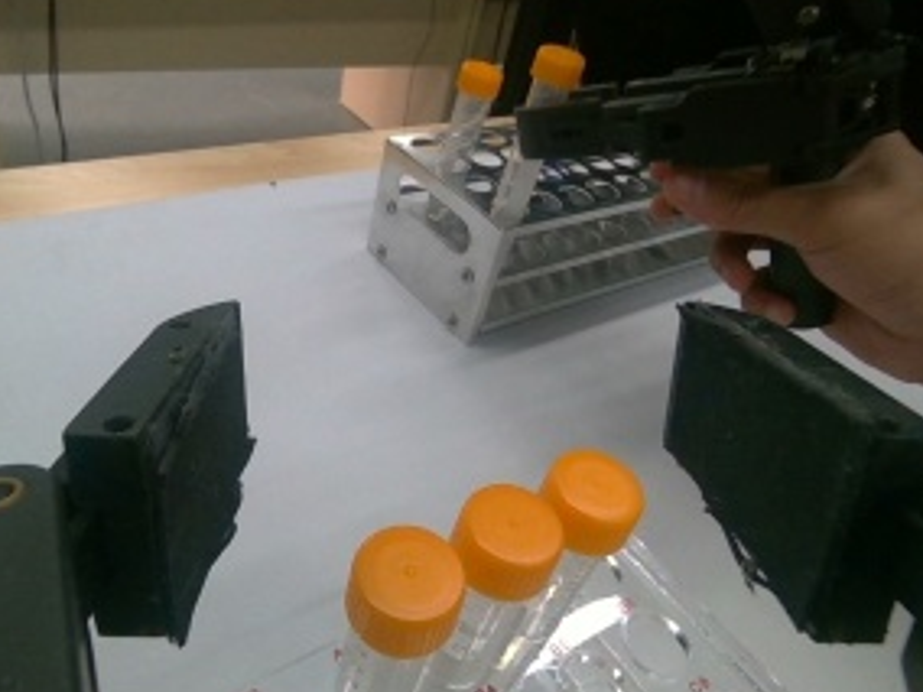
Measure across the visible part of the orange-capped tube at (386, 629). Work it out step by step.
Real size: about 1.7 cm
Edge pixels: (348, 625), (445, 636)
Apparent size = sqrt((445 - 348)^2 + (636 - 625)^2) = 98 px
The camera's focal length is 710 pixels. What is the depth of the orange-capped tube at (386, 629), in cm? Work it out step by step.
Distance from the camera = focal length * real size / apparent size = 710 * 1.7 / 98 = 12.3 cm
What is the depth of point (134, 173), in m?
0.501
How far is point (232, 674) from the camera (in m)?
0.226
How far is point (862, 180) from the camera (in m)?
0.251
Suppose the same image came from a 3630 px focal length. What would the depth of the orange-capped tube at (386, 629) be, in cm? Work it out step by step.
Distance from the camera = focal length * real size / apparent size = 3630 * 1.7 / 98 = 63.0 cm
